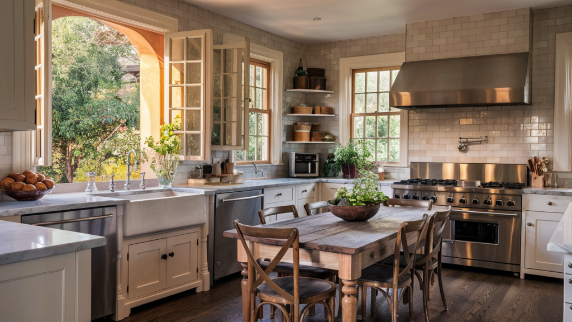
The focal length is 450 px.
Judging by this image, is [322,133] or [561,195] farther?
[322,133]

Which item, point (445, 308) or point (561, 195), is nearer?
point (445, 308)

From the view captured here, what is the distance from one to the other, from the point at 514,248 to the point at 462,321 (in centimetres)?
172

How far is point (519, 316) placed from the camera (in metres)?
3.61

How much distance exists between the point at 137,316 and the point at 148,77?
266cm

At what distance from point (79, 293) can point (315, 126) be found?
5.24m

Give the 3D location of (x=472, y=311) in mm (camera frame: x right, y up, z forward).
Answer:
(1544, -1248, 3725)

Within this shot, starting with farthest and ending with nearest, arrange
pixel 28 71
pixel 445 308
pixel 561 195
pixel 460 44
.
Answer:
pixel 460 44, pixel 561 195, pixel 445 308, pixel 28 71

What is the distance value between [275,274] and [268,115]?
7.99 feet

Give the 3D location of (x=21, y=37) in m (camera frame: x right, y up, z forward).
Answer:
(-1.32, 0.62, 2.25)

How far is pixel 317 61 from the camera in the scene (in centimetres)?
691

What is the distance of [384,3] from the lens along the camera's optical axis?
16.6 feet

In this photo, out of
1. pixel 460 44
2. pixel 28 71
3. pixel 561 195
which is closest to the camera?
pixel 28 71

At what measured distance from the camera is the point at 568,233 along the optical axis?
7.18 ft

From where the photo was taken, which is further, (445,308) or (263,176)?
(263,176)

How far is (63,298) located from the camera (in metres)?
1.72

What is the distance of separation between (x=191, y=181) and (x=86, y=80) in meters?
4.75

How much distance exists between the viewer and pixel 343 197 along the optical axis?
333cm

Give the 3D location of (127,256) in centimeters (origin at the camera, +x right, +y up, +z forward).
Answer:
(-126, -76, 357)

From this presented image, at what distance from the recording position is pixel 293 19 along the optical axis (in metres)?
5.64

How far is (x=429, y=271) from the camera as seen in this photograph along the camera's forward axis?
3682 mm

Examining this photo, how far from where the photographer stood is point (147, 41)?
4875mm

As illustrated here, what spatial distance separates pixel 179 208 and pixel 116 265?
0.72 metres
